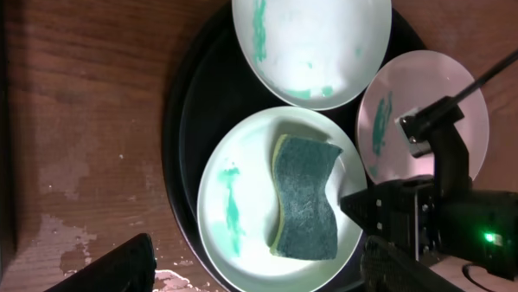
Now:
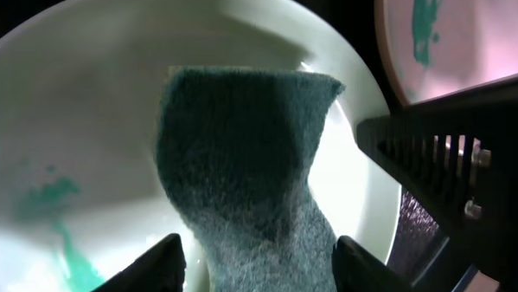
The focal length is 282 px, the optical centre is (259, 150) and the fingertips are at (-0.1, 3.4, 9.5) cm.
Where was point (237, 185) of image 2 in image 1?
[303, 177]
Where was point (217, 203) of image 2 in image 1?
[294, 183]
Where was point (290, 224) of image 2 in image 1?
[318, 200]
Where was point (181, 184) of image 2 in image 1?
[282, 174]
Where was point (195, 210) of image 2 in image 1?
[285, 185]
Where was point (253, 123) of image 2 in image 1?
[309, 157]
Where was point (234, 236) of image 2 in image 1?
[297, 198]
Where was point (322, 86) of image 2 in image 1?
[335, 149]
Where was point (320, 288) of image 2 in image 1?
[327, 233]
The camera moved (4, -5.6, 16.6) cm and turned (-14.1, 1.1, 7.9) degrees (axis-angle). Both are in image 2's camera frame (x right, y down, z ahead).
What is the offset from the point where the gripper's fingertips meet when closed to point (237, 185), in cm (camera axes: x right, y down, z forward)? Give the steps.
Same point in image 1: (303, 177)
Lens distortion: small
Corrected for the turn = (303, 177) rotated by (14.1, -1.1, -7.9) degrees = (296, 101)
Parallax in y = 101 - 185 = -84 px
Pixels from centre = 101 - 150 = -49 px
Depth = (focal length * move down - pixels from centre * move ahead) / parallax = (282 * (-5.6) - (-49) * 16.6) / (-84) = (-1579.2 - (-813.4)) / (-84) = -765.8 / (-84) = 9.1 cm
Right of the camera = (x - centre x) * depth / focal length = (237 - 259) * 9.1 / 282 = -0.7 cm
Down from the camera = (y - centre y) * depth / focal length = (185 - 150) * 9.1 / 282 = 1.1 cm
From the fingertips = (right, down, depth) - fingertips = (-0.7, 1.1, 9.1) - (-0.1, 3.4, 9.5) = (-0.6, -2.3, -0.4) cm
Would closing now pinch that exact spot? no
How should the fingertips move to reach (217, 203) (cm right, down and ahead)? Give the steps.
Same point in image 1: (294, 183)
Lens distortion: small
Corrected for the turn = (294, 183) rotated by (14.1, -1.1, -7.9) degrees = (288, 109)
Parallax in y = 109 - 203 = -94 px
Pixels from centre = 109 - 150 = -41 px
Depth = (focal length * move down - pixels from centre * move ahead) / parallax = (282 * (-5.6) - (-41) * 16.6) / (-94) = (-1579.2 - (-680.6)) / (-94) = -898.6 / (-94) = 9.6 cm
Right of the camera = (x - centre x) * depth / focal length = (217 - 259) * 9.6 / 282 = -1.4 cm
Down from the camera = (y - centre y) * depth / focal length = (203 - 150) * 9.6 / 282 = 1.8 cm
From the fingertips = (right, down, depth) - fingertips = (-1.4, 1.8, 9.6) - (-0.1, 3.4, 9.5) = (-1.3, -1.6, 0.1) cm
Would closing now pinch that exact spot? maybe
